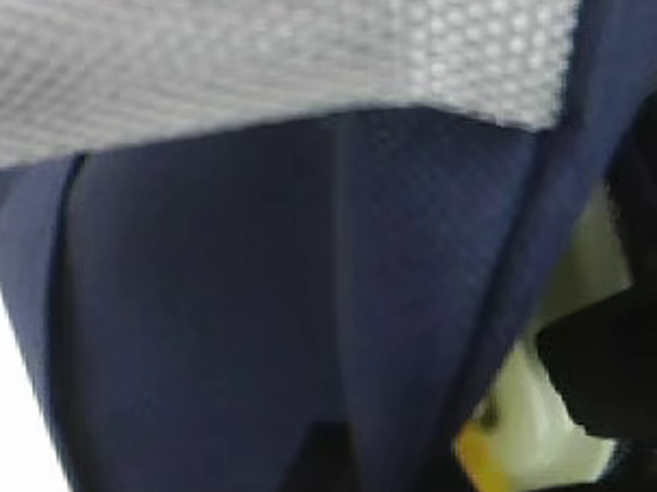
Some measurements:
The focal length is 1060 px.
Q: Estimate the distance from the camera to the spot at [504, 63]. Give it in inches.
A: 3.9 inches.
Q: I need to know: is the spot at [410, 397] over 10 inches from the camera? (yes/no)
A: No.
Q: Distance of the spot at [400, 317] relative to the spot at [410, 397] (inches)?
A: 0.3 inches.
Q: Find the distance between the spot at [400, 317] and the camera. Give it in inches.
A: 4.2 inches.
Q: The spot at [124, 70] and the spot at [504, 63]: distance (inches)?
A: 1.4 inches.
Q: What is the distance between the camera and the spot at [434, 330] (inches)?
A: 4.1 inches.
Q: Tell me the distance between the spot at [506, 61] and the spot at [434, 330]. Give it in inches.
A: 1.1 inches.
